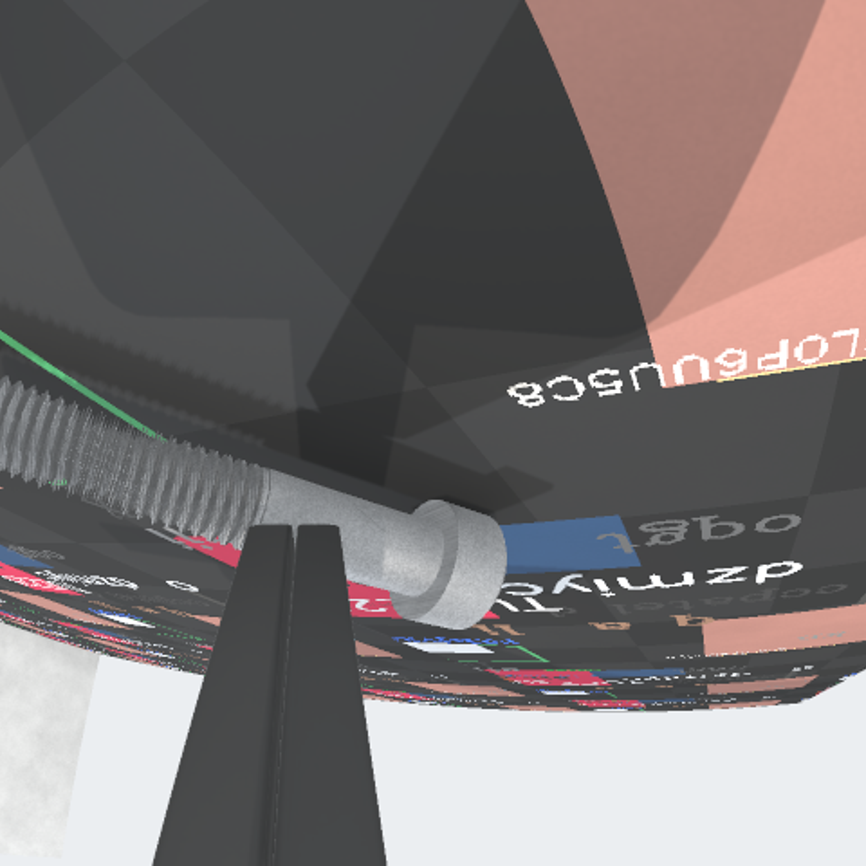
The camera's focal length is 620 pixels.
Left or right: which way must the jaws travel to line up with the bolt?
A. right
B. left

B. left

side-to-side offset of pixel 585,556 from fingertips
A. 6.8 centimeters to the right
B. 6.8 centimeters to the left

A. 6.8 centimeters to the right

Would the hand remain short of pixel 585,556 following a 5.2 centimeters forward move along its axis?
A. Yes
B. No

B. No

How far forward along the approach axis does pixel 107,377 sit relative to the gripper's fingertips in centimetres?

1.9 centimeters

